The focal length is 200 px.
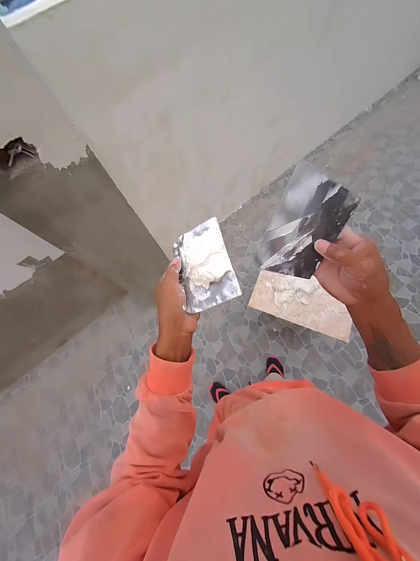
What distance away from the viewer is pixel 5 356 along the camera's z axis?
3.762 ft

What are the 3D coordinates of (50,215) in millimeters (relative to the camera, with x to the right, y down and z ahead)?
(-522, -214, 650)

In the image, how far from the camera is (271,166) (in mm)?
1664

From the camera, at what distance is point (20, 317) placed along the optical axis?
1052mm

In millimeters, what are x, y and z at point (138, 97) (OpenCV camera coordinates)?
(-291, -744, 805)

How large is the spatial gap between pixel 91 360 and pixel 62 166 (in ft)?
4.033

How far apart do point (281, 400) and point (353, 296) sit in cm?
25.4

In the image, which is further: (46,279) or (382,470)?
(46,279)

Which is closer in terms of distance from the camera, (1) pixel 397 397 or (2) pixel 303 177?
(2) pixel 303 177

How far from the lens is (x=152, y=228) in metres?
1.162

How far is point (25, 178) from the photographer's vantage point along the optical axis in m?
0.555

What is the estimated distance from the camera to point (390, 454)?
8.60 inches

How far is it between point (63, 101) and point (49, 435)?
163.1 cm

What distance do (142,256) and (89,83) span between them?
64.0 cm

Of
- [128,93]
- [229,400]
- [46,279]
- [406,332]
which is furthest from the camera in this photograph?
[46,279]

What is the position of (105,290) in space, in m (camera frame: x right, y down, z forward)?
(-0.713, 0.070, 1.353)

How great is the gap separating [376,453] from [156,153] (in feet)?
3.981

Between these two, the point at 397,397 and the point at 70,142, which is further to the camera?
the point at 70,142

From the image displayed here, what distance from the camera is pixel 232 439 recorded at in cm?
32.5

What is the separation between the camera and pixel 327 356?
124.7 cm

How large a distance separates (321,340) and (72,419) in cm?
162.3

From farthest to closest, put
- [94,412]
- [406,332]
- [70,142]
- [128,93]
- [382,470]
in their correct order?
[94,412] → [128,93] → [70,142] → [406,332] → [382,470]

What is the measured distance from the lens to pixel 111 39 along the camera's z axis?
25.68 inches
